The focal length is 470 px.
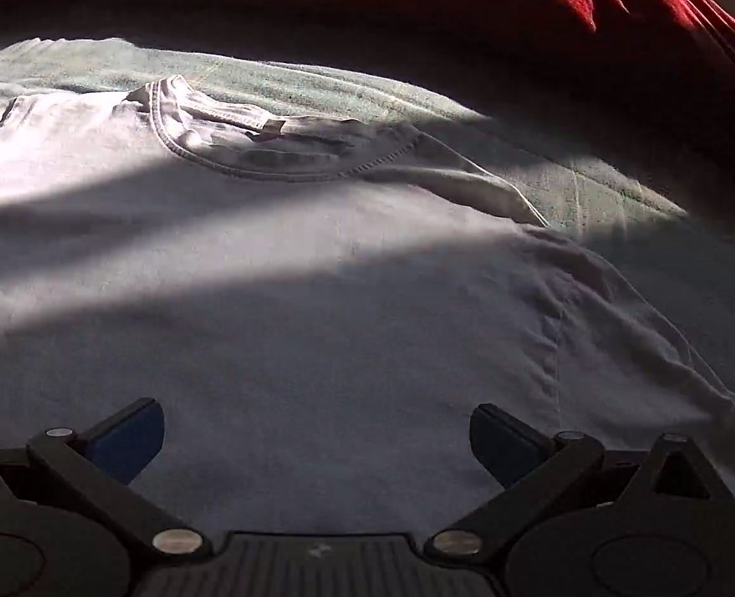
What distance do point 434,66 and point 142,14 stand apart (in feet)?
0.937

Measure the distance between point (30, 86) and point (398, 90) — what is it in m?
0.283

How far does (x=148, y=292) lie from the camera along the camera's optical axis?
0.184 m

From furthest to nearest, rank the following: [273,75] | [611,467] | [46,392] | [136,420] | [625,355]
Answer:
[273,75] → [625,355] → [46,392] → [136,420] → [611,467]

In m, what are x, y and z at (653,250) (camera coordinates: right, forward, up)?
(0.176, 0.253, 0.029)

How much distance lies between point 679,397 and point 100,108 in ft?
1.248

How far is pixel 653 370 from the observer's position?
202 mm

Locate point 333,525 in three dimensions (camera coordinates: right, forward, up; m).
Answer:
(-0.010, 0.147, -0.076)

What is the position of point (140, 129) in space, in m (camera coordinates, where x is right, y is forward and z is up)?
(-0.134, 0.249, 0.102)

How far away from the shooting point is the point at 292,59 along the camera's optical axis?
314mm

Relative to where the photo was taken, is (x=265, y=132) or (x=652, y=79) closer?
(x=265, y=132)

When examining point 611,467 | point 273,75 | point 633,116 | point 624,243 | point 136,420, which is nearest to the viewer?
point 611,467

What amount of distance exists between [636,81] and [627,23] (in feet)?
0.198

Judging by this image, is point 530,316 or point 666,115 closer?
point 530,316

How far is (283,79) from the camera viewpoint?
0.290 metres

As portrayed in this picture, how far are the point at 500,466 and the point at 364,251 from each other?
12.4 centimetres

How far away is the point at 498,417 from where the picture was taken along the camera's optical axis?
0.119m

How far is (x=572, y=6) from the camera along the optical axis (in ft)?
1.124

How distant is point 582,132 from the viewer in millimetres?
314

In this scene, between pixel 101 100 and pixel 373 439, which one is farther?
pixel 101 100

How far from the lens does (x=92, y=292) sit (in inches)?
7.08

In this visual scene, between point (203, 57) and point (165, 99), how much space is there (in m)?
0.063

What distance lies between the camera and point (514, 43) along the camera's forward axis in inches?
15.14
